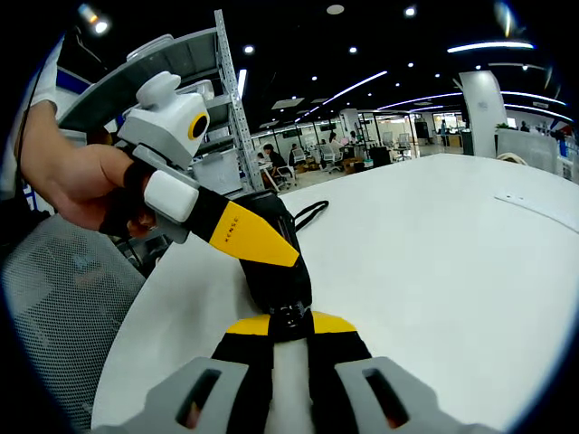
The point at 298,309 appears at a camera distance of 4.7 inches.
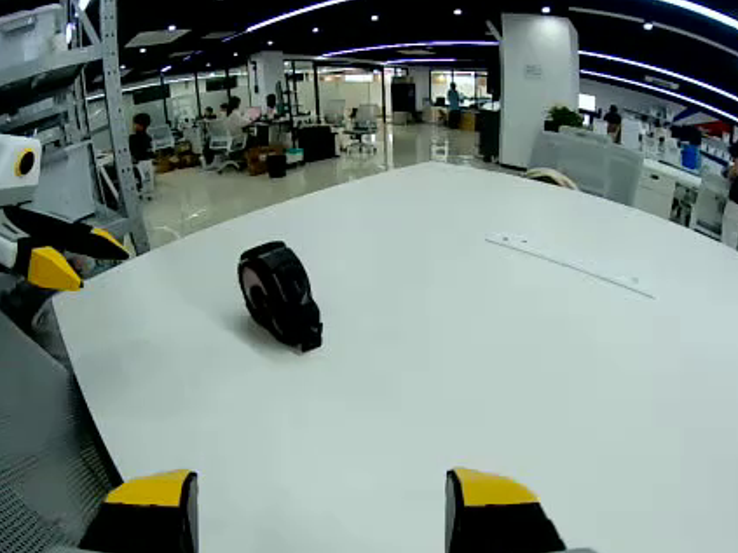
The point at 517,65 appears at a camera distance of 170.6 inches.
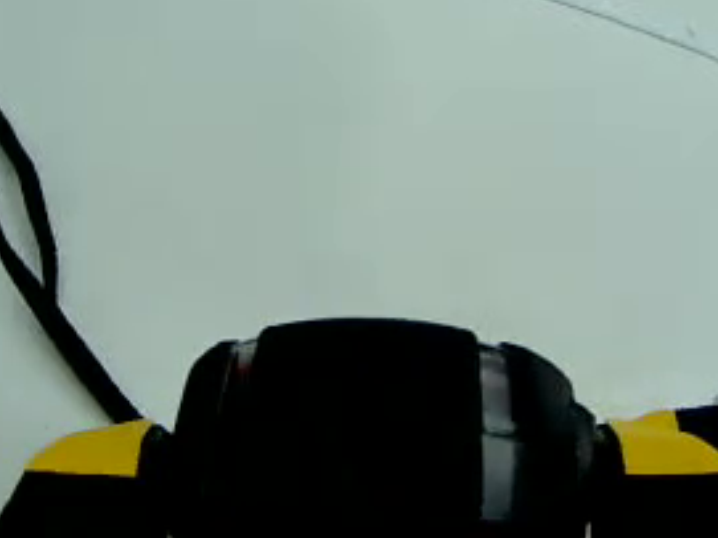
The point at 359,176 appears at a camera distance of 8.8 inches.
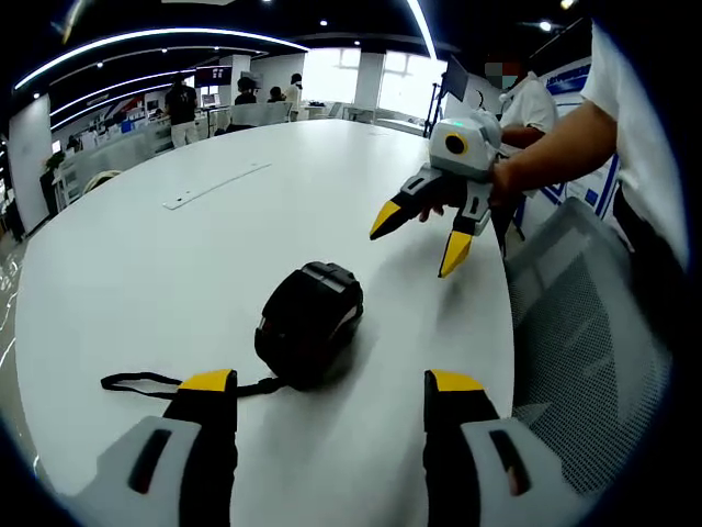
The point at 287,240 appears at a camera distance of 11.9 inches.
